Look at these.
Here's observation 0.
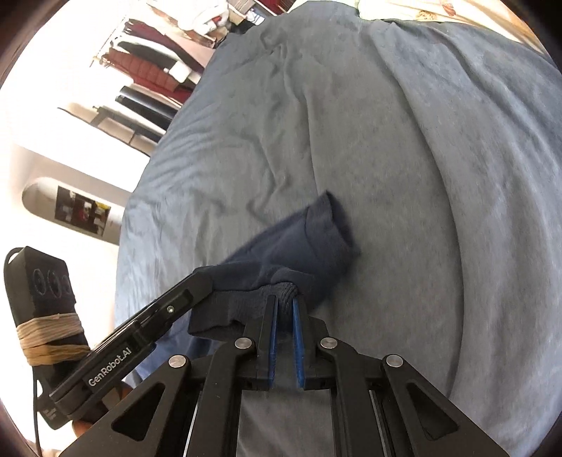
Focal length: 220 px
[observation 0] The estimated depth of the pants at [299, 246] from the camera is 0.174 m.
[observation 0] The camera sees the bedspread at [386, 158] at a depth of 0.159 m.
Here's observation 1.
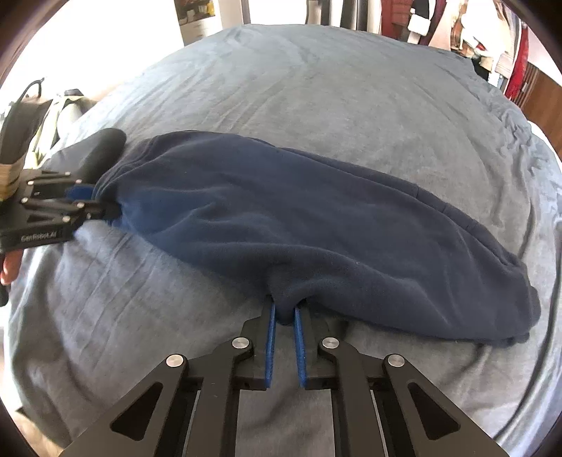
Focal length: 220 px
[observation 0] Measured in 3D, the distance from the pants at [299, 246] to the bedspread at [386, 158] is 0.106 m.
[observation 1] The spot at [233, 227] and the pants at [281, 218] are 0.034 m apart.
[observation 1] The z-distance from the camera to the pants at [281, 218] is 0.150 m.
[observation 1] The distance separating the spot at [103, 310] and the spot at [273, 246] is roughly 0.174 m.
